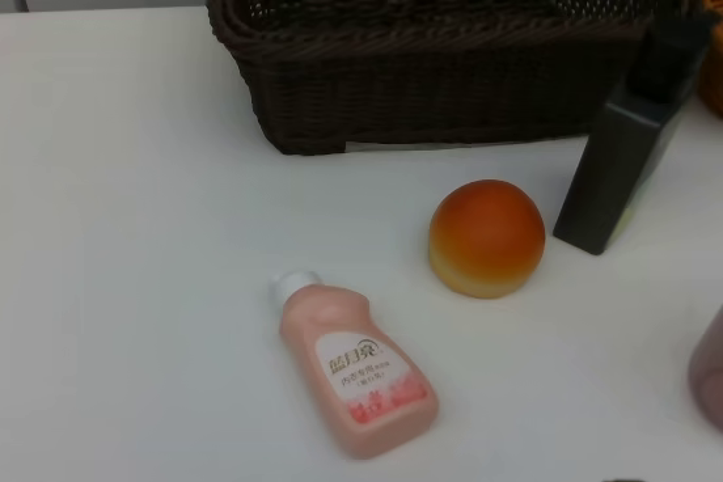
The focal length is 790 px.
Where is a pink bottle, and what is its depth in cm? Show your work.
Location: (356, 381)
Edge pixels: (306, 382), (385, 335)
Size in pixels = √((385 - 306)² + (382 - 335)²) = 92 px
True size ≈ 5.0 cm
Distance = focal length · true size / size in pixels = 790 · 5.0 / 92 = 42.9 cm
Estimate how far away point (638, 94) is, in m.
0.418
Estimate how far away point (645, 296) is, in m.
0.479
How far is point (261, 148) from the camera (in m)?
0.551
